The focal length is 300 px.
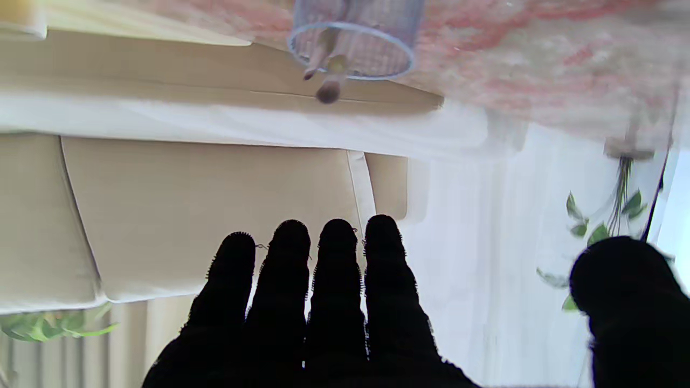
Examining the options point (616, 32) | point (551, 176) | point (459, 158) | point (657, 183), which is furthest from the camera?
point (657, 183)

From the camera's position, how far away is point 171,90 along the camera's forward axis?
1.325 ft

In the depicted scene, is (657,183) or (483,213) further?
(657,183)

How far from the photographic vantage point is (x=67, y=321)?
1.290 ft

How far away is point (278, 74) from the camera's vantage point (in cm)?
46.2

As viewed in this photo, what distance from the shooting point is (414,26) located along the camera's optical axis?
18.0cm

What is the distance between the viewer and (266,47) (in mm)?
458

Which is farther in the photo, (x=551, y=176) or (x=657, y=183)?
(x=657, y=183)

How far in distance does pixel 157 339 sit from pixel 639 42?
0.691 metres

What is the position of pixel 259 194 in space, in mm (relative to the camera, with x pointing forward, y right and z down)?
(465, -120, 3)

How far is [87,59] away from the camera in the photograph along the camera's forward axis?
37.2 cm

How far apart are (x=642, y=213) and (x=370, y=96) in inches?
40.45

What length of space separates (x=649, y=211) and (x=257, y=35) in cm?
127.6

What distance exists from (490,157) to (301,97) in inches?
17.93

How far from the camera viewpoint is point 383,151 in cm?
54.2

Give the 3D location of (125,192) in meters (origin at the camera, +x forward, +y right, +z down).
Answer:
(0.400, -0.286, -0.001)

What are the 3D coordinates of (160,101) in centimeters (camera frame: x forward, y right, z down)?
(39.9, -23.7, -12.4)

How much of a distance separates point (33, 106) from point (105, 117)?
0.072 metres

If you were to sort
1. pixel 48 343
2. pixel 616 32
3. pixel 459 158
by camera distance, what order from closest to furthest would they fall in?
pixel 616 32 < pixel 48 343 < pixel 459 158

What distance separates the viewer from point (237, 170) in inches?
17.85

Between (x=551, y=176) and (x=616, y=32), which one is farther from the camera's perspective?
(x=551, y=176)

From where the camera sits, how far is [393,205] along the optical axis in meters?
0.555

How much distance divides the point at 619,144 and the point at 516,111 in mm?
426
